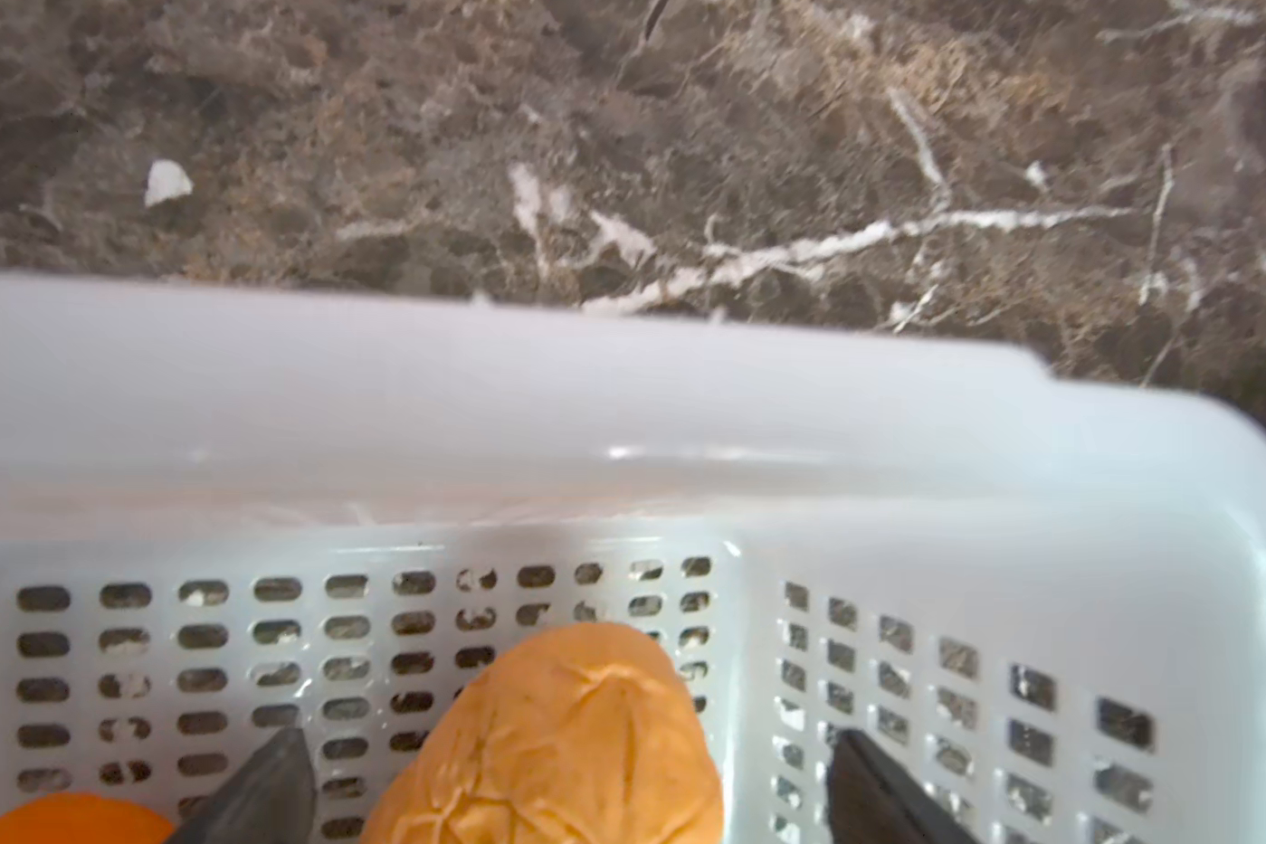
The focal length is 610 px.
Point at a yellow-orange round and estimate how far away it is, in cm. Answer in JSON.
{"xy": [537, 804], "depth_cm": 10.2}
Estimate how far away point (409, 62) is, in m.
0.153
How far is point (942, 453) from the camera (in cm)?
7.5
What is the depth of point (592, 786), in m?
0.105
